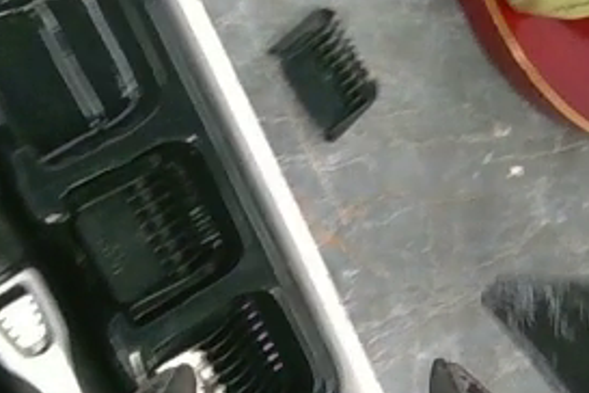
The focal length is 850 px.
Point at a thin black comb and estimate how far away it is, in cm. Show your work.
Pixel: (320, 63)
Edges: (298, 25), (355, 119)
Size in the image = √((355 - 298)² + (119 - 25)²) = 110 px
True size ≈ 4.9 cm
Distance = focal length · true size / size in the image = 850 · 4.9 / 110 = 37.9 cm
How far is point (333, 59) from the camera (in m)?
0.377
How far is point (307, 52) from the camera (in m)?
0.371
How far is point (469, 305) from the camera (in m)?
0.449
